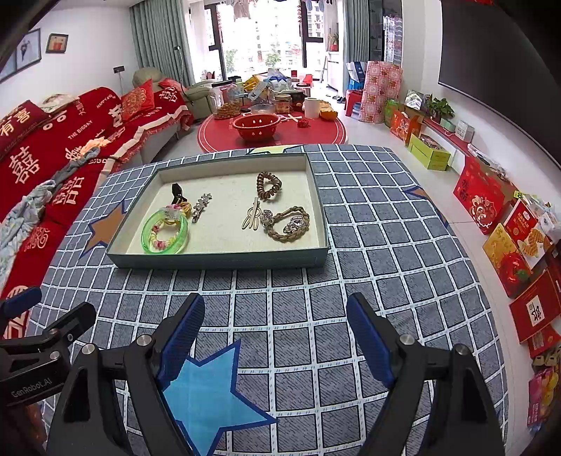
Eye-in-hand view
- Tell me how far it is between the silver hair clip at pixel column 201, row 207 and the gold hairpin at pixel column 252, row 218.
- Approx. 3.3 in.
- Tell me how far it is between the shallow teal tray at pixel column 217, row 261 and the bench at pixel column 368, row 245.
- Approx. 7.2 in.
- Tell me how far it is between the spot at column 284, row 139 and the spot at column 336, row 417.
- Approx. 31.6 in.
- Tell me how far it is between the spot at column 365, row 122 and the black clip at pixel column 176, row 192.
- Approx. 96.2 in.
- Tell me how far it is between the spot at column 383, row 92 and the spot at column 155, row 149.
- Approx. 92.4 in.
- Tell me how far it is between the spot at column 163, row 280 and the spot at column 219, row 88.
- Approx. 42.4 in.
